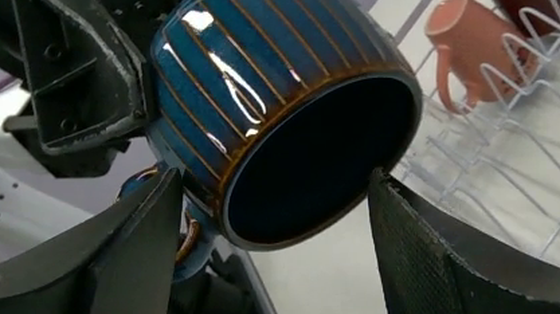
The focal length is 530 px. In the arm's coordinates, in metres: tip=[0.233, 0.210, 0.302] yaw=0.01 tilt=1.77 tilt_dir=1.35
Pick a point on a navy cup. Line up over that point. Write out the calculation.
Navy cup: at (289, 97)
Spot straight below the gripper: (273, 165)
Gap right in the image ≈ 0.018 m
Gap up in the image ≈ 0.003 m
Image right, in the arm's axes = (cos(yaw), sin(yaw)) = (cos(0.01), sin(0.01)) = (1.000, 0.010)
Image up, in the arm's axes = (-sin(yaw), cos(yaw)) = (-0.010, 1.000)
Move = gap right × image right + gap up × image up = 0.018 × (1.000, 0.010) + 0.003 × (-0.010, 1.000) = (0.018, 0.003) m
Target = tip + move = (0.233, 0.210) + (0.018, 0.003) = (0.251, 0.213) m
Length of the move = √(0.018² + 0.003²) = 0.018 m
Lined up already (within 0.02 m)? 0.018 < 0.02, so yes
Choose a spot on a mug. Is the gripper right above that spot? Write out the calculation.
Mug: at (469, 34)
Spot straight below the gripper: (273, 165)
Gap right in the image ≈ 0.038 m
Gap up in the image ≈ 0.287 m
Image right, in the arm's axes = (cos(yaw), sin(yaw)) = (cos(0.01), sin(0.01)) = (1.000, 0.010)
Image up, in the arm's axes = (-sin(yaw), cos(yaw)) = (-0.010, 1.000)
Move = gap right × image right + gap up × image up = 0.038 × (1.000, 0.010) + 0.287 × (-0.010, 1.000) = (0.035, 0.287) m
Target = tip + move = (0.233, 0.210) + (0.035, 0.287) = (0.268, 0.497) m
Length of the move = √(0.035² + 0.287²) = 0.289 m
Lined up (within 0.02 m)? 0.289 ≥ 0.02, so no
